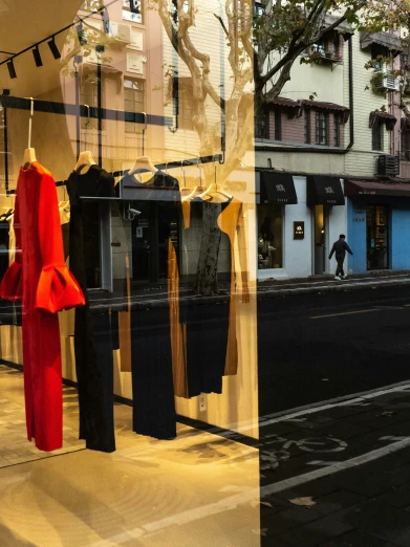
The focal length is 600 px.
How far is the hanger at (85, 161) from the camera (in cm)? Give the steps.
Opposite edges: (80, 152), (79, 173)
Physical span ≈ 9.3 cm
Span in pixels = sqrt((80 - 79)^2 + (173 - 152)^2) = 21 px
Depth = focal length * physical span / span in pixels = 600 * 9.3 / 21 = 265.7 cm
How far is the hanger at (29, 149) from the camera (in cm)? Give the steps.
Opposite edges: (33, 98), (27, 167)
Physical span ≈ 26.3 cm
Span in pixels = sqrt((33 - 27)^2 + (167 - 98)^2) = 69 px
Depth = focal length * physical span / span in pixels = 600 * 26.3 / 69 = 228.7 cm
